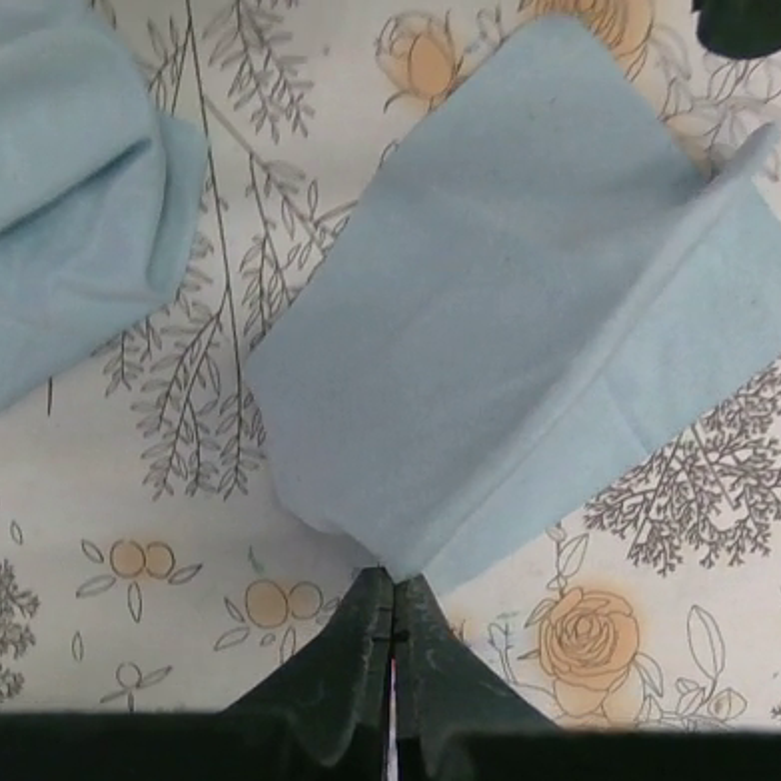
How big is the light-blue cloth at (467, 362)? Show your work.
Actual size ~ 11.9 cm
Edges: (302, 518), (685, 159)
Apparent size = sqrt((685 - 302)**2 + (518 - 159)**2) = 525 px
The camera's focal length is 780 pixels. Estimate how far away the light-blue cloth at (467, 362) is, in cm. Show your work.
Depth = focal length * actual size / apparent size = 780 * 11.9 / 525 = 17.7 cm
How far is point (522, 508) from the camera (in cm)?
18.8
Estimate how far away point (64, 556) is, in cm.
19.6
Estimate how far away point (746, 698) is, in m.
0.203
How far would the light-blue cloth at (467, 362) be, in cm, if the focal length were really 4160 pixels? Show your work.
Depth = focal length * actual size / apparent size = 4160 * 11.9 / 525 = 94.3 cm
